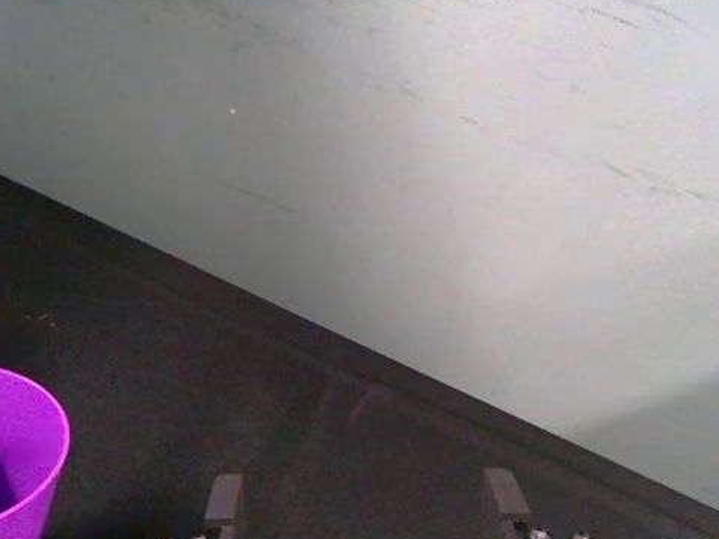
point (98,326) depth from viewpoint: 13.5 in
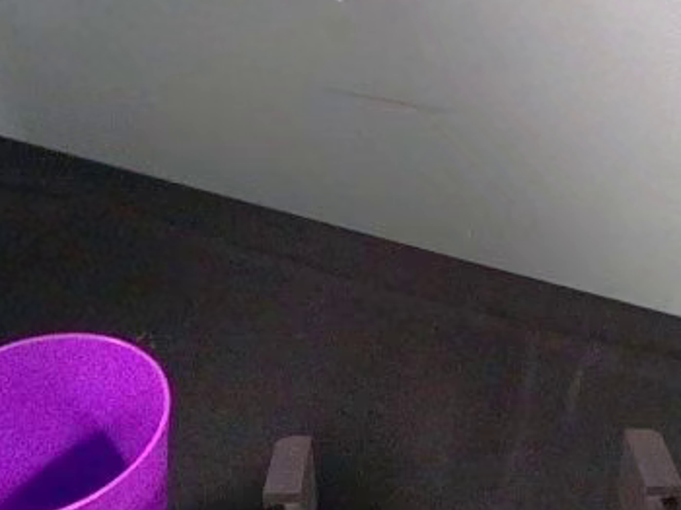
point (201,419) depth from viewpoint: 12.5 in
